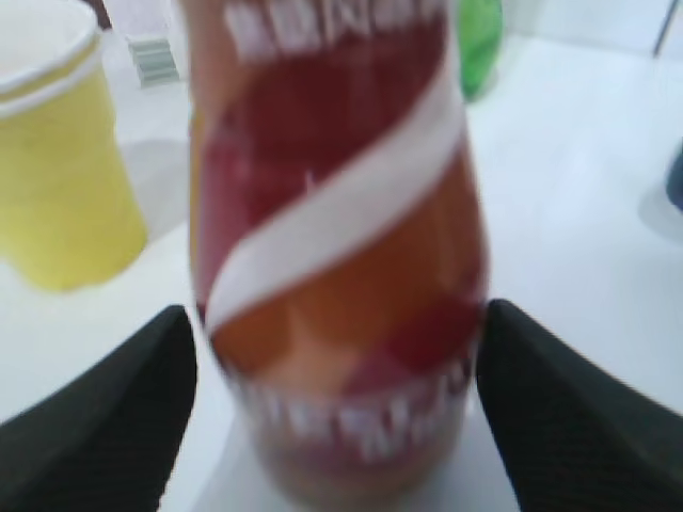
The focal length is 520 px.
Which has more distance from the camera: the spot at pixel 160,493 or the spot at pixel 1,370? The spot at pixel 1,370.
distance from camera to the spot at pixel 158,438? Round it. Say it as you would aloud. Ten centimetres.
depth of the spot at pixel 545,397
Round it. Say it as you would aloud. Nine centimetres.
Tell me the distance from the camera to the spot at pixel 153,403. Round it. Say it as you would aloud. Ten centimetres.
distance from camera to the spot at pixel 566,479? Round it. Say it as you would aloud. Eight centimetres.
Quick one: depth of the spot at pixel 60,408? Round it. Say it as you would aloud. Eight centimetres.
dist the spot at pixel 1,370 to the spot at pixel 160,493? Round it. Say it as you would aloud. Nine centimetres.
